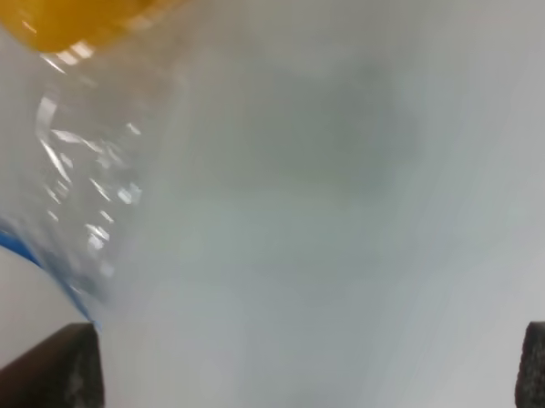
- the pear at (x=83, y=18) depth along approach from fingertips: 7.8 inches
- fingertip-to-pear at (x=83, y=18) lateral offset: 3.9 inches left
- Cam-frame TCP up/down to face the pear at (x=83, y=18): up
